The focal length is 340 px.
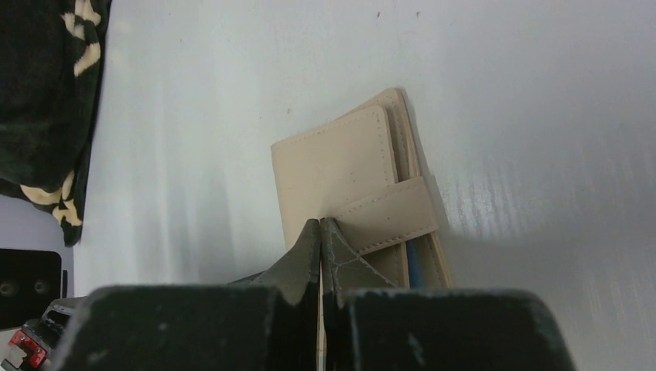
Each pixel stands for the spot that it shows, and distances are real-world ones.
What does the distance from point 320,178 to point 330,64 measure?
5.8 cm

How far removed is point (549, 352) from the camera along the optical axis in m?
0.03

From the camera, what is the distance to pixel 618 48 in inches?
3.64

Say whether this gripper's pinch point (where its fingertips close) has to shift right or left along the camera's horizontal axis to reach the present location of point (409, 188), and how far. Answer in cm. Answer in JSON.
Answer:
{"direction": "right", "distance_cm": 3.3}

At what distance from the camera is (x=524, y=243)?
0.349ft

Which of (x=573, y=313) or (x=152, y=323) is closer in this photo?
(x=152, y=323)

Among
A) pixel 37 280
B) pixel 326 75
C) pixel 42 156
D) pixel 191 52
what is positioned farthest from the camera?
pixel 42 156

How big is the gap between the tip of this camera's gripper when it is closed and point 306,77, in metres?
0.08

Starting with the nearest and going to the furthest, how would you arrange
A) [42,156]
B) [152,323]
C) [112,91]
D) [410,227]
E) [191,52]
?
[152,323], [410,227], [191,52], [112,91], [42,156]

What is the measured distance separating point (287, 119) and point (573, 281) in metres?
0.14

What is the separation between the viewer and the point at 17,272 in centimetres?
19.1

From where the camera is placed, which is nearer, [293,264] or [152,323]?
[152,323]

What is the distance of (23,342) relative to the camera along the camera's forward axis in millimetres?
159

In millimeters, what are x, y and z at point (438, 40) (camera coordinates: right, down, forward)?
(43, -56, 127)

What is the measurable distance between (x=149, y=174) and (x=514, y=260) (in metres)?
0.30

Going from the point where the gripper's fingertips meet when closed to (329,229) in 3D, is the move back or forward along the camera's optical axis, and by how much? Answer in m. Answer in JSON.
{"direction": "back", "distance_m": 0.023}

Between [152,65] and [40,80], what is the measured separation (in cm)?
23.5

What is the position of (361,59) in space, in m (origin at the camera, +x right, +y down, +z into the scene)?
(0.016, -0.058, 0.151)

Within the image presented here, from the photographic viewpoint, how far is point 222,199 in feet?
0.73

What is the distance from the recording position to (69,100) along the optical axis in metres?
0.45

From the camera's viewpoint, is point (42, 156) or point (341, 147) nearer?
point (341, 147)

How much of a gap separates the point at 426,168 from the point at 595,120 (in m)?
0.05

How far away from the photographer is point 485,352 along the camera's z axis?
3.0cm

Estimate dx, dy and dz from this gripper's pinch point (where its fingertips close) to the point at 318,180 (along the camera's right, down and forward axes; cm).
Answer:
(-0.2, -2.0, 0.2)

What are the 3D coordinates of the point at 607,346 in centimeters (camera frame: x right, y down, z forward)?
(7.8, 4.5, 9.3)

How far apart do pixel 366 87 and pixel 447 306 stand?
0.13m

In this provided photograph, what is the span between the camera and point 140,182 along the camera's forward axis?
0.32 metres
